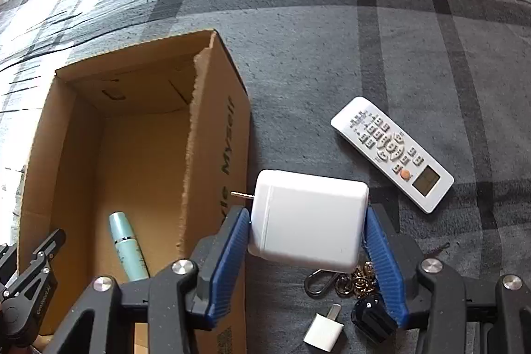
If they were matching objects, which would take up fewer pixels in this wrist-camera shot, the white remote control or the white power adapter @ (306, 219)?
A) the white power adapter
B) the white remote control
B
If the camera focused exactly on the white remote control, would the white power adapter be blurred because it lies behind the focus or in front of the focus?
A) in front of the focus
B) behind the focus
A
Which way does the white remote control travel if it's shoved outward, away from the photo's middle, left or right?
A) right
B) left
A
